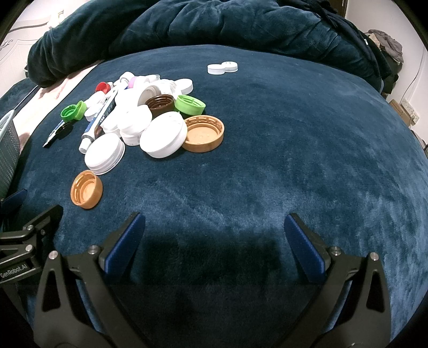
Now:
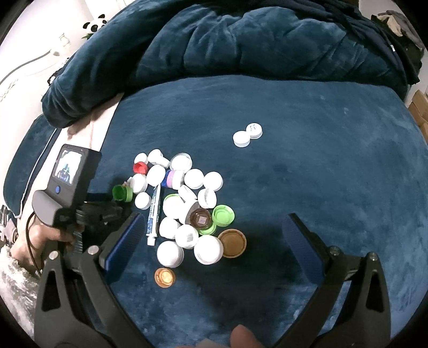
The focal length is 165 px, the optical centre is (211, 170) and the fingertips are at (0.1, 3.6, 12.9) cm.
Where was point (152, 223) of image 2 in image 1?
[94, 121]
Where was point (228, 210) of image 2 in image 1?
[197, 102]
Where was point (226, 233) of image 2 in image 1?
[192, 120]
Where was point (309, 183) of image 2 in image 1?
[291, 98]
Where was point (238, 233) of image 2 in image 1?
[210, 119]
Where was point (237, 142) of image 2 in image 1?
[211, 71]
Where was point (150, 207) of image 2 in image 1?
[98, 110]
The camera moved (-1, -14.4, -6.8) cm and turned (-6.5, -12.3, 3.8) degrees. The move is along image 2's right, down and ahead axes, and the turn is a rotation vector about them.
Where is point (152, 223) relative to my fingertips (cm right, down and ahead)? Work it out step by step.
Match in image 1: (94, 121)
Lens distortion: too large to triangulate
Depth by eye ≈ 22.7 cm
Right of the camera ≈ -8.8 cm
Down from the camera ≈ 7.8 cm
From the fingertips = (right, down, depth) − fingertips = (-8.8, 7.8, 22.7) − (0.1, 3.6, 12.9) = (-8.9, 4.2, 9.8) cm
Would the fingertips close on that exact spot? no
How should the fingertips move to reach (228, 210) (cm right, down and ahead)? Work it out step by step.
Match in image 1: (197, 102)
Lens distortion: small
Without the rotation = (197, 102) rotated by (6.5, 12.3, -3.8) degrees = (227, 79)
Shift in y = 79 − 210 = -131 px
Pixels from centre = 79 − 170 = -91 px
Depth = (focal length × move down − pixels from centre × move ahead) / shift = (165 × (-14.4) − (-91) × (-6.8)) / (-131) = (-2376 − 618.8) / (-131) = -2994.8 / (-131) = 22.9 cm
Right of the camera ≈ 2.4 cm
Down from the camera ≈ 5.7 cm
From the fingertips = (right, down, depth) − fingertips = (2.4, 5.7, 22.9) − (0.1, 3.6, 12.9) = (2.3, 2.1, 10.0) cm
Would the fingertips close on that exact spot? no
